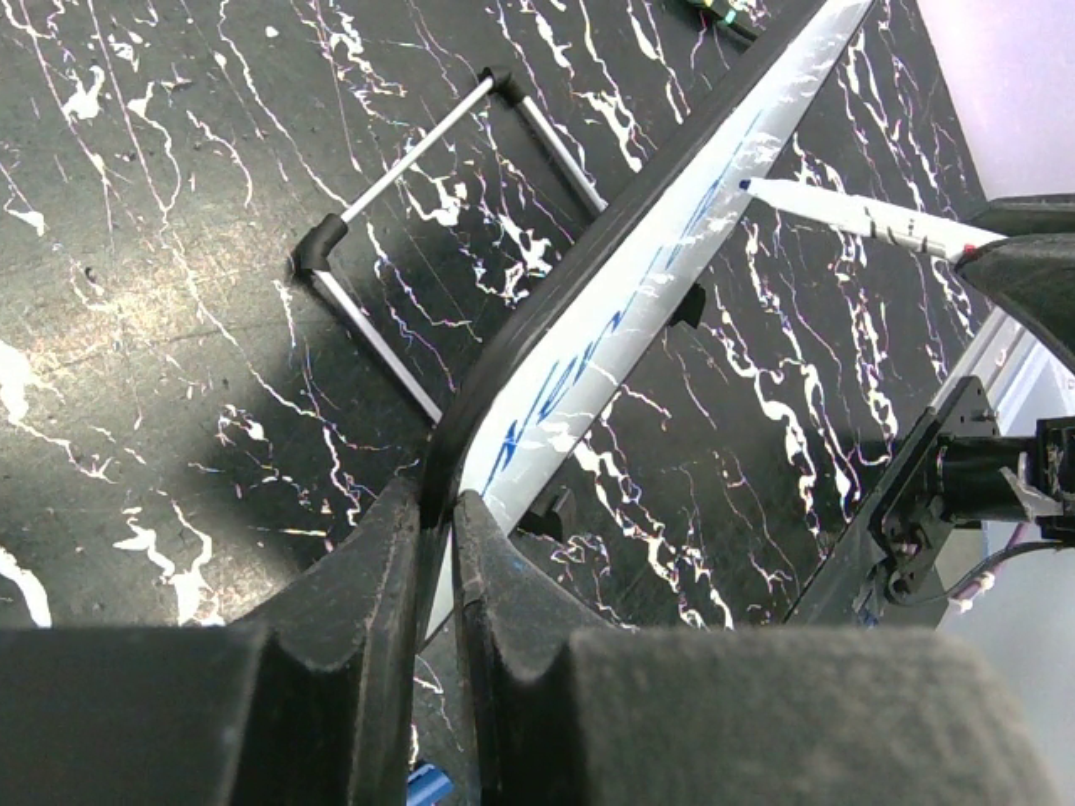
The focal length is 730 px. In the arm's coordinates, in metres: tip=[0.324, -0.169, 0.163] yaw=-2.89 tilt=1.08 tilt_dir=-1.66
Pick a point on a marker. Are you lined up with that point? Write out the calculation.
Marker: pixel (855, 210)
Where the gripper would land if lowered straight down: (227, 490)
Gap right in the image: about 0.124 m
Gap up in the image: about 0.080 m
Image right, in the arm's axes = (cos(yaw), sin(yaw)) = (cos(-2.89), sin(-2.89)) = (-0.969, -0.249)
Image up, in the arm's axes = (-sin(yaw), cos(yaw)) = (0.249, -0.969)
Move = gap right * image right + gap up * image up = 0.124 * (-0.969, -0.249) + 0.080 * (0.249, -0.969) = (-0.100, -0.108) m
Goal = tip + move = (0.324, -0.169) + (-0.100, -0.108) = (0.224, -0.277) m
Length of the move = sqrt((-0.100)^2 + (-0.108)^2) = 0.147 m
Lined up (within 0.02 m)? 0.147 >= 0.02, so no
